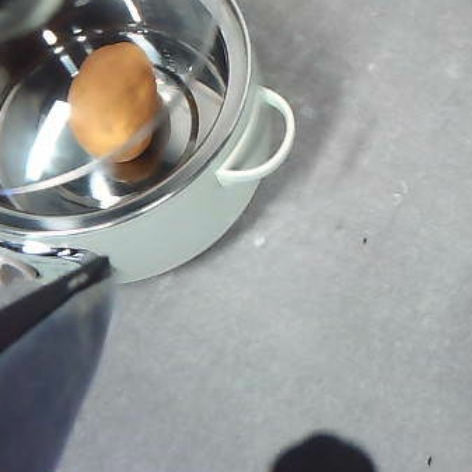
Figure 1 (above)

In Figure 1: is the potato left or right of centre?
left

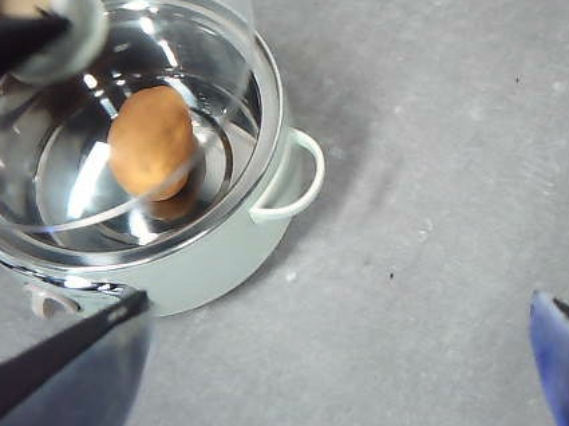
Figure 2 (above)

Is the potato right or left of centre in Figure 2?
left

